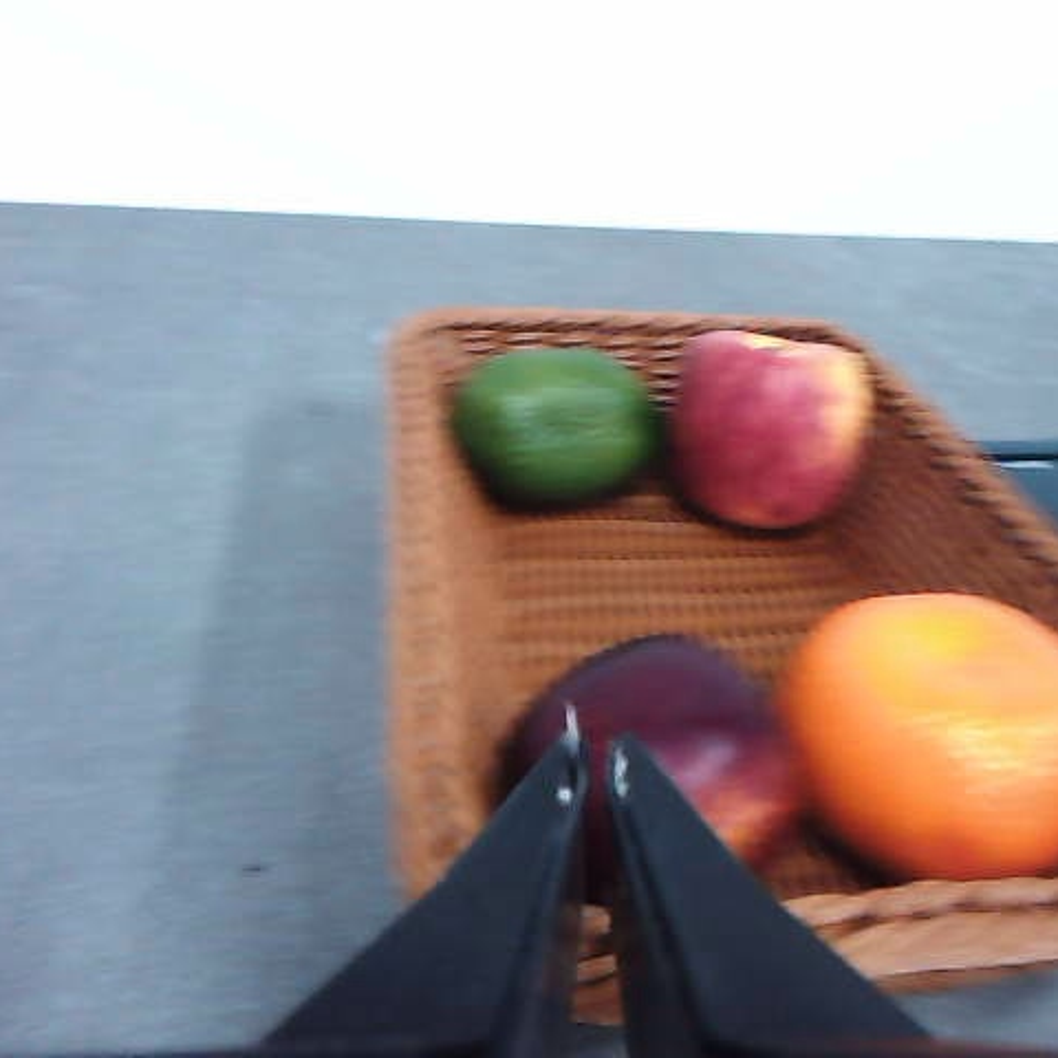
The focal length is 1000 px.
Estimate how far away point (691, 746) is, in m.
0.210
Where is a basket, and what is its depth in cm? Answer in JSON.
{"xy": [505, 596], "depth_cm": 33.6}
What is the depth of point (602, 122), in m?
0.693
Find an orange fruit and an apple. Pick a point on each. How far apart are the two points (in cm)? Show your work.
Orange fruit: pixel (957, 732), depth ≈ 22.2 cm
Apple: pixel (770, 419), depth ≈ 34.5 cm
Offset in the image plane ≈ 8.5 cm
Depth offset = 34.5 - 22.2 = 12.3 cm
Straight-line distance = √(offset in the image plane² + depth offset²) = √(8.5² + 12.3²) = 15.0 cm
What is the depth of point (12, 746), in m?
0.279
